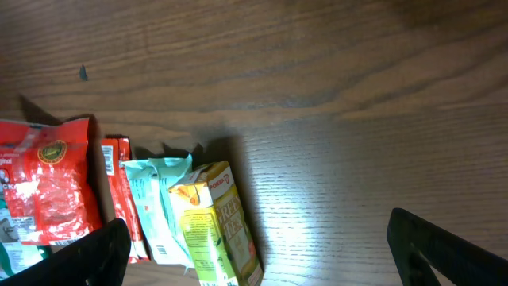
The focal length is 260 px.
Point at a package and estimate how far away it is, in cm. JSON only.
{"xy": [217, 235], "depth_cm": 21.2}
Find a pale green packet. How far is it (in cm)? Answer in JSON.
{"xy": [154, 174], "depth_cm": 25.3}
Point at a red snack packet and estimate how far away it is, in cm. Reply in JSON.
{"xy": [115, 147], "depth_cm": 28.1}
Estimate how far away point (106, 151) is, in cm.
28.3
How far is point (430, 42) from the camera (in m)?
0.190
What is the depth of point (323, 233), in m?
0.247
